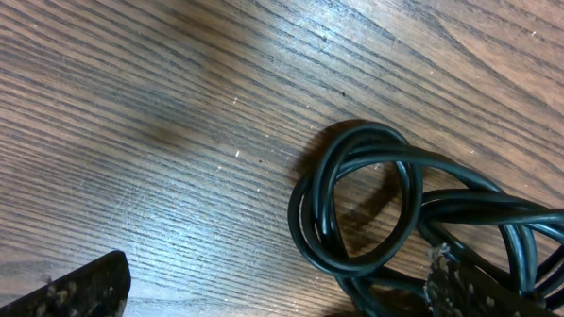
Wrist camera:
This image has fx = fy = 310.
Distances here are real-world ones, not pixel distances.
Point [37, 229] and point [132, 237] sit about 0.040 meters from each other.
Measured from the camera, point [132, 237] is 0.141 meters away.
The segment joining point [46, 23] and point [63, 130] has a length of 0.040 meters.
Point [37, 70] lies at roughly 0.114 meters from the camera.
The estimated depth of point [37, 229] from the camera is 0.134 meters.
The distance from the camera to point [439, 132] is 0.143 meters.
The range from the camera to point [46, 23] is 0.110 meters.
